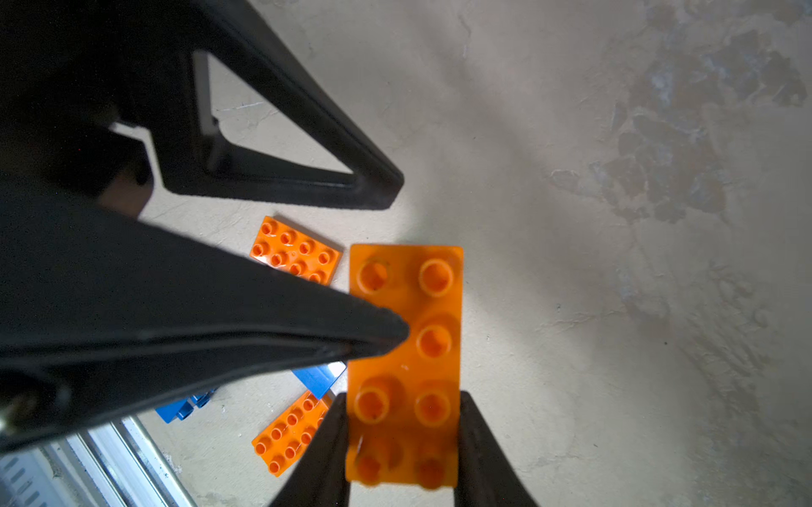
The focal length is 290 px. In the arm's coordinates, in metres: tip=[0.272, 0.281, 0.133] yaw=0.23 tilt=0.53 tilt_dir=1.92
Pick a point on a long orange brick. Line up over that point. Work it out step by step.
Long orange brick: at (406, 373)
Spot straight below the gripper: (403, 414)
Offset right in the picture ≈ 0.002 m
Offset up in the picture ≈ 0.016 m
Picture right, in the arm's axes = (cos(yaw), sin(yaw)) = (cos(0.23), sin(0.23)) = (0.974, 0.228)
Picture up, in the arm's axes = (-sin(yaw), cos(yaw)) = (-0.228, 0.974)
Move = offset right × picture right + offset up × picture up = 0.002 × (0.974, 0.228) + 0.016 × (-0.228, 0.974) = (-0.002, 0.016) m
Target = tip + move = (0.272, 0.281) + (-0.002, 0.016) = (0.270, 0.297) m
Length of the move = √((-0.002)² + 0.016²) = 0.016 m
Lined up already (within 0.02 m)? 0.016 < 0.02, so yes
